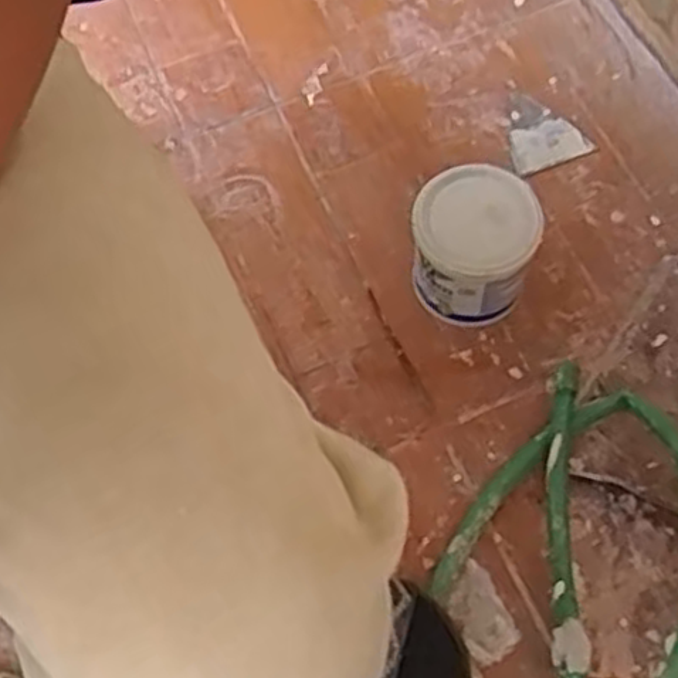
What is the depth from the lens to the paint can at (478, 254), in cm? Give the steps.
Opposite edges: (477, 163), (477, 326)
Actual size across the line of sight ≈ 14.9 cm
Size in the image = 326 − 163 = 163 px
Focal length ≈ 930 px
Distance = focal length × actual size ÷ size in the image = 930 × 14.9 ÷ 163 = 85.0 cm
